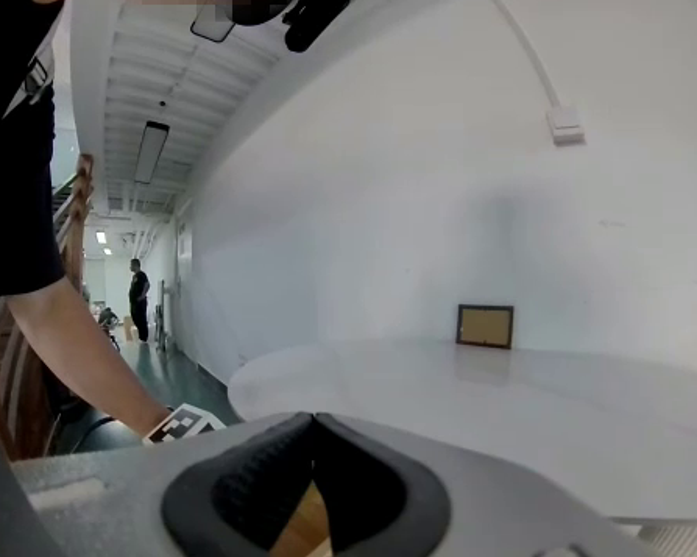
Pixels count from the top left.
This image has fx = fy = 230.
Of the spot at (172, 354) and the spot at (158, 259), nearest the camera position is the spot at (172, 354).
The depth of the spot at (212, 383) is 208 centimetres.
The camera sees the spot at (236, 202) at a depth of 169 centimetres.
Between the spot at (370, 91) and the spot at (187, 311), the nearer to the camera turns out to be the spot at (370, 91).
